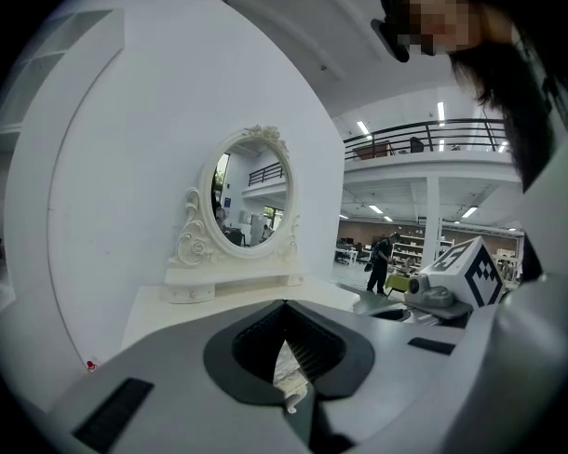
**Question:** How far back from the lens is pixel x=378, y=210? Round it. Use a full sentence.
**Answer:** As far as I can tell, pixel x=378, y=210 is 471 cm from the camera.

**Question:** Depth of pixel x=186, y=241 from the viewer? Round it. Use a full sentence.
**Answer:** Seen from the camera, pixel x=186, y=241 lies at a depth of 49 cm.

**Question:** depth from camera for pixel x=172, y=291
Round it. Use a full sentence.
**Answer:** As far as I can tell, pixel x=172, y=291 is 37 cm from the camera.

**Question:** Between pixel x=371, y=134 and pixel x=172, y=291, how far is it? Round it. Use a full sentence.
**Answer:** Between pixel x=172, y=291 and pixel x=371, y=134, the distance is 425 cm.

